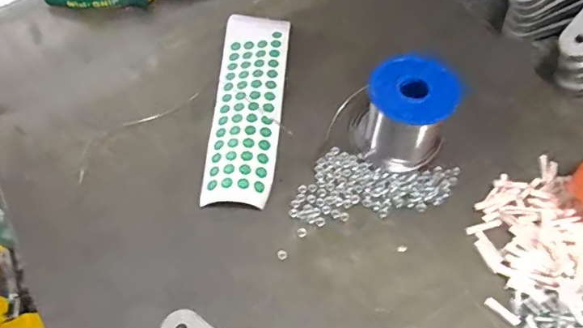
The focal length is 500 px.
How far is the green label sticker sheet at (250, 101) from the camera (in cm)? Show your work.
Edges: (262, 18), (234, 204)
Actual size ≈ 16.8 cm
Size in pixels = √((262 − 234)² + (204 − 18)²) = 188 px
Depth = focal length × actual size ÷ size in pixels = 500 × 16.8 ÷ 188 = 44.7 cm
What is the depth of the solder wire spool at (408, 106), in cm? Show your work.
Edges: (429, 57), (379, 166)
Actual size ≈ 9.5 cm
Size in pixels = √((429 − 379)² + (166 − 57)²) = 120 px
Depth = focal length × actual size ÷ size in pixels = 500 × 9.5 ÷ 120 = 39.6 cm
